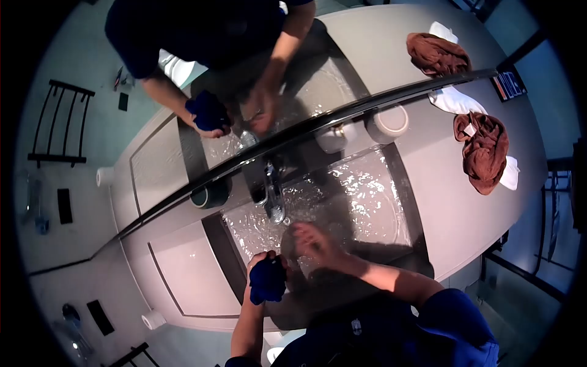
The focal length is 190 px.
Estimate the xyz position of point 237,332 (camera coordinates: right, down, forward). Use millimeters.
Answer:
(-146, 345, 323)

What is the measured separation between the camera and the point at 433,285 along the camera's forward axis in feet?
0.889

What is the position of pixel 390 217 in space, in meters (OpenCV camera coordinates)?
(0.293, 0.102, 0.549)

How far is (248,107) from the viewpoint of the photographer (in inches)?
16.57

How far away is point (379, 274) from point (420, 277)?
0.094 meters

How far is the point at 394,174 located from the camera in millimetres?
501

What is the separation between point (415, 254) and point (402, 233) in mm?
84

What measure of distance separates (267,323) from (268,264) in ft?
0.827

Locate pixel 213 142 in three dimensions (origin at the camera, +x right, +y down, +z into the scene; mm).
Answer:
(-328, -163, 649)

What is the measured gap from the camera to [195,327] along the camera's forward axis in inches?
21.36

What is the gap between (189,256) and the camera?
0.529 m

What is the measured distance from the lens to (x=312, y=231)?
17.00 inches

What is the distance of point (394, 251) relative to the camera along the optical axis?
555mm

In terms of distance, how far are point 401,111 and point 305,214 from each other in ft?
1.351

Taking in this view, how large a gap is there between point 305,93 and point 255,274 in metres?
0.564

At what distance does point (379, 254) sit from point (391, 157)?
0.327 metres

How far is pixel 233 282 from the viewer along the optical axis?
0.648 m

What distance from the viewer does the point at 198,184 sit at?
0.211m
